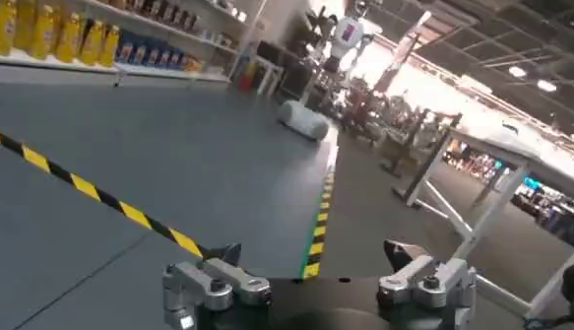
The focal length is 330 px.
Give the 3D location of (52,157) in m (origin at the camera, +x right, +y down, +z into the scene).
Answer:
(-0.786, -0.026, 1.119)

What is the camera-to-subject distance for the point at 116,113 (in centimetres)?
174.3

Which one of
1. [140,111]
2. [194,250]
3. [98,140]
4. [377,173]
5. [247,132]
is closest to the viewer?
[194,250]

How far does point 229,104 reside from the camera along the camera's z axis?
11.473 ft

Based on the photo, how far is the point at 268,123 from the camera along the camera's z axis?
3.54m

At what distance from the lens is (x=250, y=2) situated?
13.021 ft

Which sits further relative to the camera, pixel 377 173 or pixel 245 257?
pixel 377 173

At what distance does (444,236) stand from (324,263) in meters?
1.78

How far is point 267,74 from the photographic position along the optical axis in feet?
17.76

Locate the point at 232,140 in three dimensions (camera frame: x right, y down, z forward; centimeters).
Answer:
(-37.9, -17.3, 232.7)

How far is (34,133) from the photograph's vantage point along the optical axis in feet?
3.94

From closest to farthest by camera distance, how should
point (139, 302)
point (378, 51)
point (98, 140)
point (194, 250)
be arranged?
point (139, 302) → point (194, 250) → point (98, 140) → point (378, 51)

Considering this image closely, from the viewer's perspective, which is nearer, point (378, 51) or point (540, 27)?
point (540, 27)

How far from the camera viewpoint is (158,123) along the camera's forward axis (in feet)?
6.30

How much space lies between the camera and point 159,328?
2.338ft

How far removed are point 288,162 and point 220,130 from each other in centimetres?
56.2

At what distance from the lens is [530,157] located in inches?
58.54

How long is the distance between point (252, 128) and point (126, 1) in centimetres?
131.7

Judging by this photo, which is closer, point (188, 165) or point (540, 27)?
point (188, 165)

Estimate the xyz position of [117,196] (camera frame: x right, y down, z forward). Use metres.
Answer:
(-0.553, 0.103, 1.083)

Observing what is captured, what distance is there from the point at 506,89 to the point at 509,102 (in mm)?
285

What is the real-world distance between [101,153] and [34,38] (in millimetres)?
740

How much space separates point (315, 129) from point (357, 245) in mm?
2364
